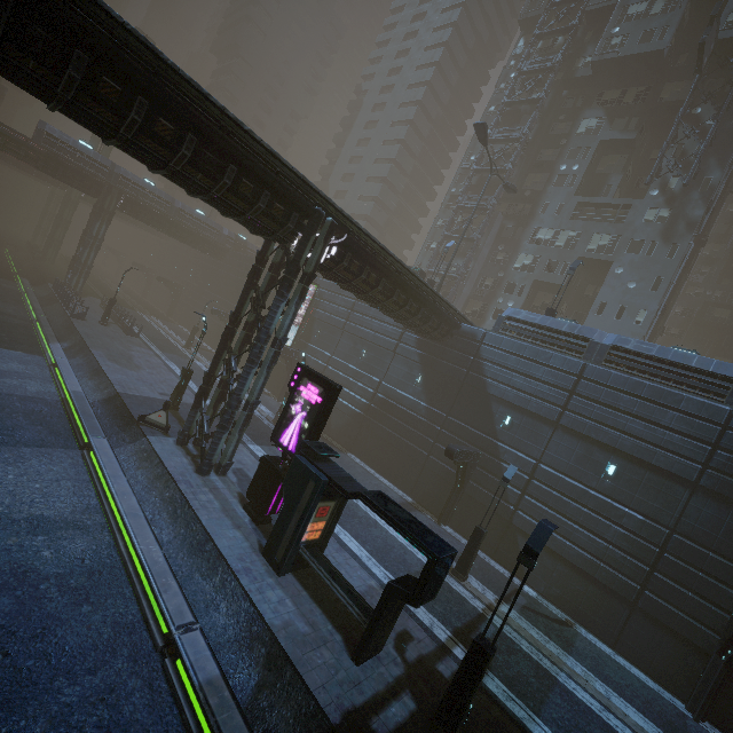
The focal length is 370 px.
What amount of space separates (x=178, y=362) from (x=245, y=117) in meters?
57.1

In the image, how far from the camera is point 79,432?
52.9ft

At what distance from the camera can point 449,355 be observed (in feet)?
80.8

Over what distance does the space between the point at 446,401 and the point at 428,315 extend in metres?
6.01

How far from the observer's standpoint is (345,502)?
12695mm

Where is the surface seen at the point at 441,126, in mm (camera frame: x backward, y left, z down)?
(-57625, -11795, -37726)

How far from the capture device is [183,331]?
46.7m

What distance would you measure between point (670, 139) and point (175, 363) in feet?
148

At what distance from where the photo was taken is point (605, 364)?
19.5m

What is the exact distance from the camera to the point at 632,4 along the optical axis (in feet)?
113

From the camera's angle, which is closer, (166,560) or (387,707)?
(387,707)

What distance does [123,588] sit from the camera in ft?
33.2

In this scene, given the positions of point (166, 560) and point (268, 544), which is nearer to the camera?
point (166, 560)

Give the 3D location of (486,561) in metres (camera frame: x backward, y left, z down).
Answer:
(-19.59, -6.40, 10.44)

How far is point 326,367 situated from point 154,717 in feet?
81.6

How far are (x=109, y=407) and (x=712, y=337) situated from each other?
215 feet

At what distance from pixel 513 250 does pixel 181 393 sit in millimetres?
34762

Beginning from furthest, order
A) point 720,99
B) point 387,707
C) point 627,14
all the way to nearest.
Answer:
point 627,14 > point 720,99 > point 387,707

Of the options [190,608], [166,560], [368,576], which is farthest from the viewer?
[368,576]

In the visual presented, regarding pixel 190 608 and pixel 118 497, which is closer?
pixel 190 608

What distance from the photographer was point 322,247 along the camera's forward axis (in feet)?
50.9

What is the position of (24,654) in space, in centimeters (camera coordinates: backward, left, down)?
(-768, 716, 604)

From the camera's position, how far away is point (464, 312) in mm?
40844
